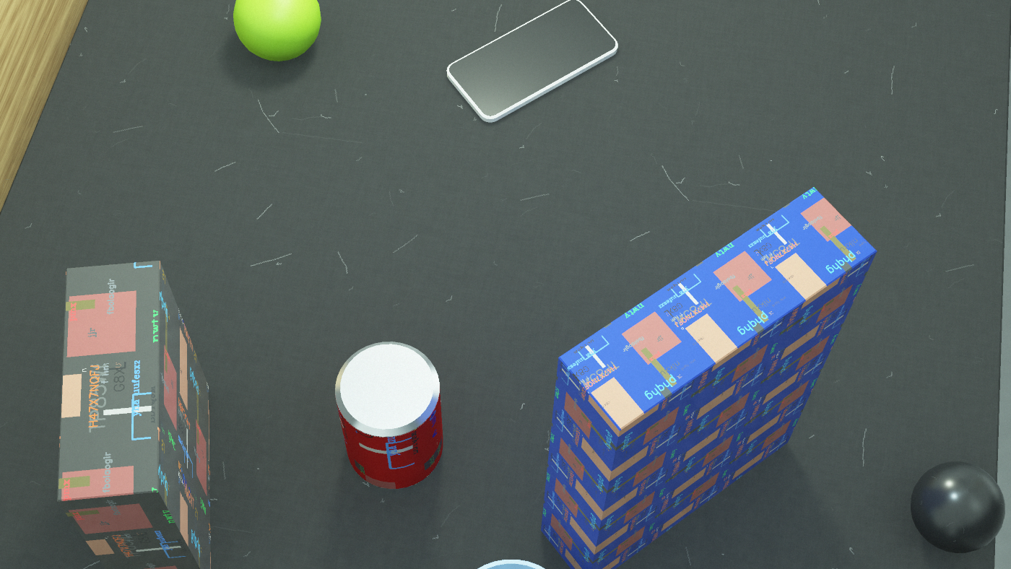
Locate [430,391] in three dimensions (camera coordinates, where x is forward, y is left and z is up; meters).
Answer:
(1.043, 0.053, -0.075)

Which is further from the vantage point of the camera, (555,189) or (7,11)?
(7,11)

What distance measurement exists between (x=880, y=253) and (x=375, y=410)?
46.0 cm

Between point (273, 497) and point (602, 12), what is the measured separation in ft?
1.760

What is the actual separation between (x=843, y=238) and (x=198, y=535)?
1.619ft

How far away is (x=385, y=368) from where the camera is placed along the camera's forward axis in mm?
1051

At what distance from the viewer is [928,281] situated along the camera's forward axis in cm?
121.6

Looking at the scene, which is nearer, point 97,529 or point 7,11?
point 97,529

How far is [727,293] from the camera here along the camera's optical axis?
869mm

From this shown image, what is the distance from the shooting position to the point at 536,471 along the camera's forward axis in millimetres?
1132

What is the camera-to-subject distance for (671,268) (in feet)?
4.000

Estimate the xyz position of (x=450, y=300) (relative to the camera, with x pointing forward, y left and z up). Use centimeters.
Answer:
(120.3, 4.4, -1.3)

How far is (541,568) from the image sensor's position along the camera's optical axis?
1007mm

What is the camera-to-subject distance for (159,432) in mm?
929

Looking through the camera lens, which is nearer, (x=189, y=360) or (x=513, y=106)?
(x=189, y=360)

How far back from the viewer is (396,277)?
1212 mm

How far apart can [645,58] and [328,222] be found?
1.057 ft
